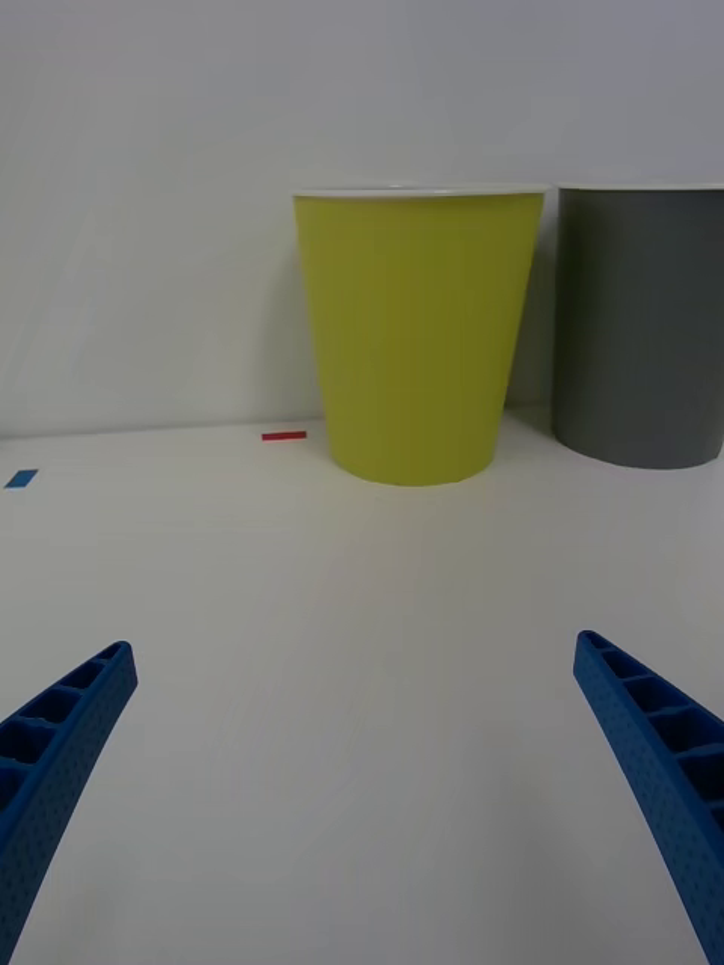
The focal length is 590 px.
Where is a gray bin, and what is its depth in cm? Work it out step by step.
Location: (643, 332)
Endpoints: (638, 189), (638, 465)
Apparent span = 465 − 189 = 276 px
Actual span ≈ 22.6 cm
Depth = focal length × actual span ÷ apparent span = 590 × 22.6 ÷ 276 = 48.3 cm
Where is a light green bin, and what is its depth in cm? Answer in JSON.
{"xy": [415, 340], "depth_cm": 43.9}
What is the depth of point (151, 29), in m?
0.482
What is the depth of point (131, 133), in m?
0.510
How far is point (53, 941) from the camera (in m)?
0.211
